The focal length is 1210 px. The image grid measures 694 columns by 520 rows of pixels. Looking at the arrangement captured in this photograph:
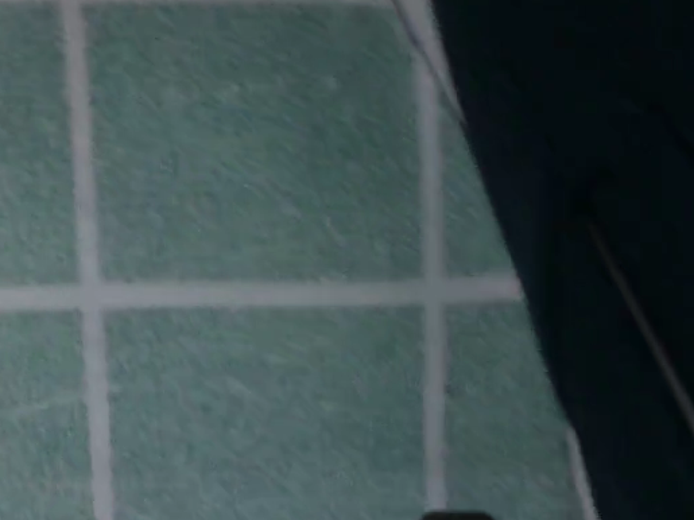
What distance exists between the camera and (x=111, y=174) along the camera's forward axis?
6.56 inches

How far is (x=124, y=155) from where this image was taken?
167mm

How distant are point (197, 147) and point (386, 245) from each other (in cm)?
3.0

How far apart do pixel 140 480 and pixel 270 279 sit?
0.113 ft

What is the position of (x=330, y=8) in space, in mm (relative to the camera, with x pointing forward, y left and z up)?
(170, 2, 35)

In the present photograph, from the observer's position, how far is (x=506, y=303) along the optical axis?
179 millimetres

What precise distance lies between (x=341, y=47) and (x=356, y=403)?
0.051 m

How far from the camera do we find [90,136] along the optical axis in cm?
16.6

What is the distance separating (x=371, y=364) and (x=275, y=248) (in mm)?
22

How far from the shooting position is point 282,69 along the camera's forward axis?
0.169 m

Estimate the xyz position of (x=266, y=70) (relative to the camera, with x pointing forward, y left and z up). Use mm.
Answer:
(169, 11, 26)

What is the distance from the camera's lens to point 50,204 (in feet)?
0.543

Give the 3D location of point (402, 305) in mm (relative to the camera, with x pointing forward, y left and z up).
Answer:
(176, -8, -7)

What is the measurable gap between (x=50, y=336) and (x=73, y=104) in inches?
1.27

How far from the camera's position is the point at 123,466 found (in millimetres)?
172

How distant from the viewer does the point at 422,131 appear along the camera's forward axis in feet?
0.570

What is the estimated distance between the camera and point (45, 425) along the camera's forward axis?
0.169m

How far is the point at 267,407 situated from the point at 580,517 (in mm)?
51
